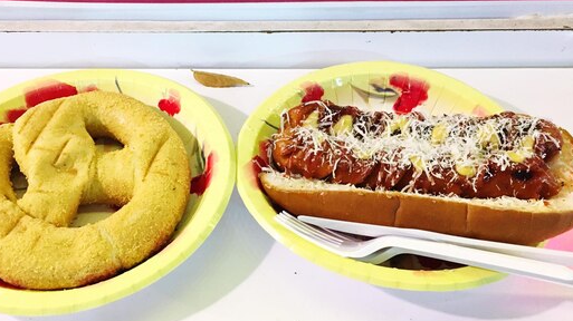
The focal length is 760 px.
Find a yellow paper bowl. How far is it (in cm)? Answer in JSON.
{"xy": [366, 97], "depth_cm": 46.8}
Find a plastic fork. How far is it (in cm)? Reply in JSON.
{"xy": [430, 250], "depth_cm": 36.1}
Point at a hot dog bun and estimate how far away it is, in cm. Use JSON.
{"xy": [443, 210], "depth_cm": 38.0}
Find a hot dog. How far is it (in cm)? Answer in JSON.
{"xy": [427, 172], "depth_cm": 38.4}
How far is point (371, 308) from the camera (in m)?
0.376
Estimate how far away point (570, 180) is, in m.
0.395
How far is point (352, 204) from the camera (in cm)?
38.6
